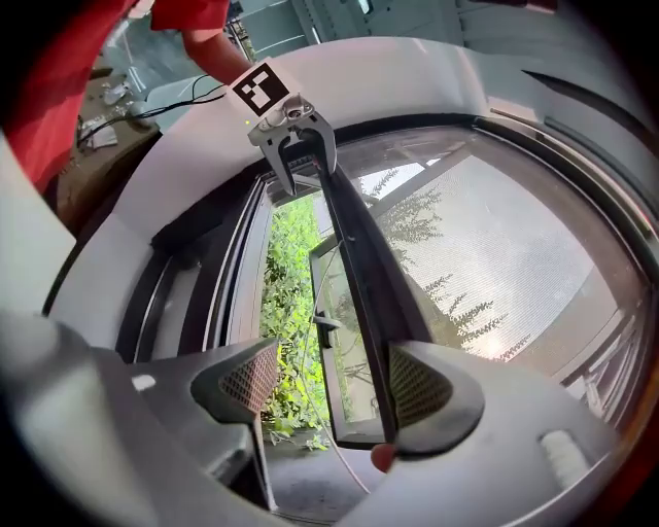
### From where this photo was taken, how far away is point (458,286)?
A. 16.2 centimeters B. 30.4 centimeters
B

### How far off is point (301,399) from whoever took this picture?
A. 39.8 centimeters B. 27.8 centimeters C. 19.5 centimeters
A

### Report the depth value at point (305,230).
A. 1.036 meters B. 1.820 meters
A

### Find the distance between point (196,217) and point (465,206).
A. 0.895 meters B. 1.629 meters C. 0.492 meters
A

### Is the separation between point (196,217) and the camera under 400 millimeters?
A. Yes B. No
B

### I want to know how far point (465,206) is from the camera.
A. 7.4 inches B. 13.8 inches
B

